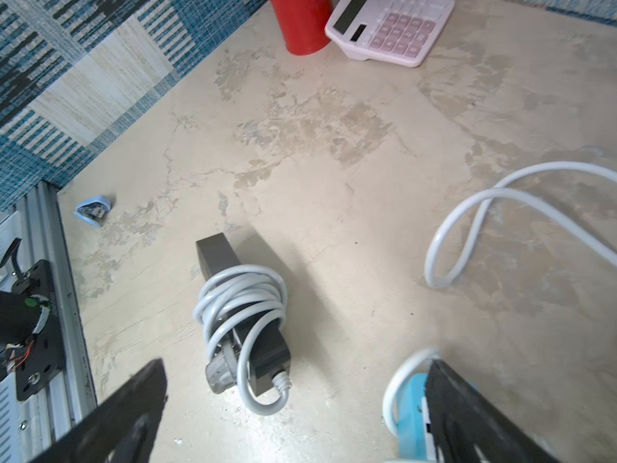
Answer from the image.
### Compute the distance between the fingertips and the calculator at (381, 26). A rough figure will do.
The gap is 443 mm.

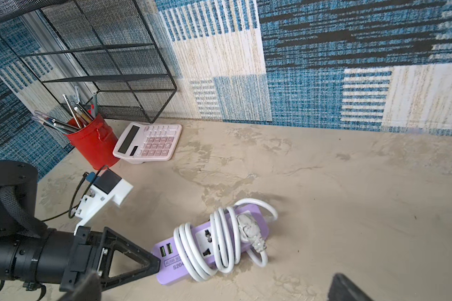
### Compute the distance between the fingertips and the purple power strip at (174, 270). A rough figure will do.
The gap is 233 mm.

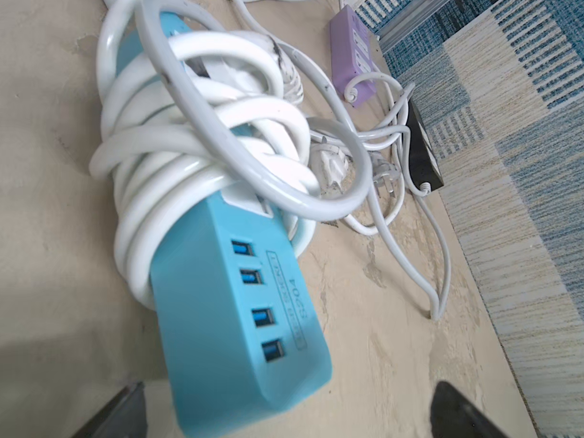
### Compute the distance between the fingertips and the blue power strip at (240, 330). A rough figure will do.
The gap is 28 mm.

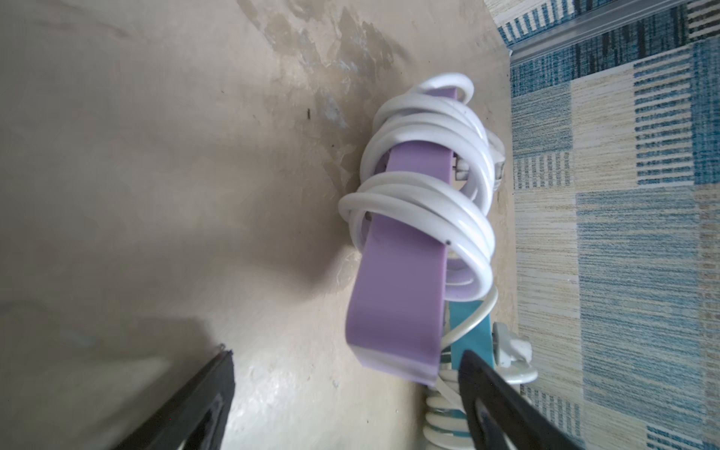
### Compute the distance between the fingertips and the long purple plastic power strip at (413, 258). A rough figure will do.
The gap is 44 mm.

